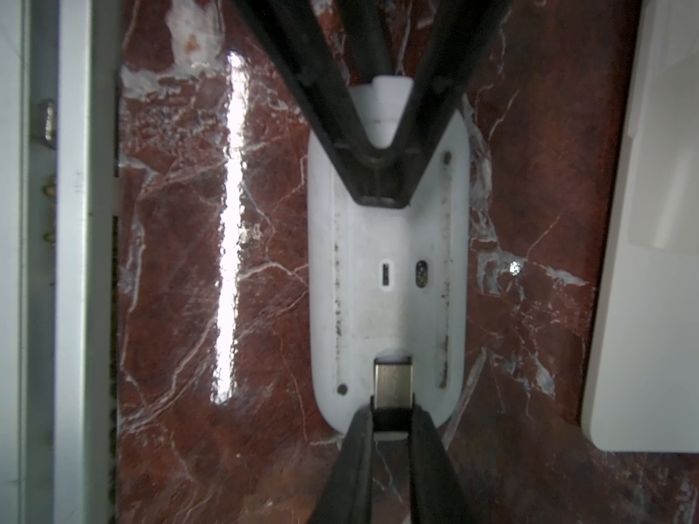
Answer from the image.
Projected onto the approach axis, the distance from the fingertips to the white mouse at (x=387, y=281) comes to 17 mm.
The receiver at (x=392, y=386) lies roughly 14 mm from the fingertips.
